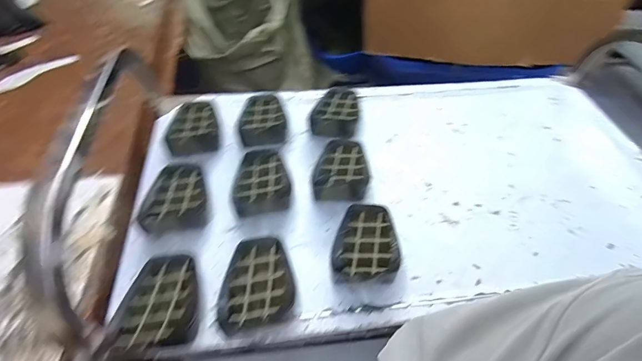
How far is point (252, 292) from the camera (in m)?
0.404
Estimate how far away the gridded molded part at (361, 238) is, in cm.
46.1
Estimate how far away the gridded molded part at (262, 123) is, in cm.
62.3
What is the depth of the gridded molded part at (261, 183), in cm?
52.7
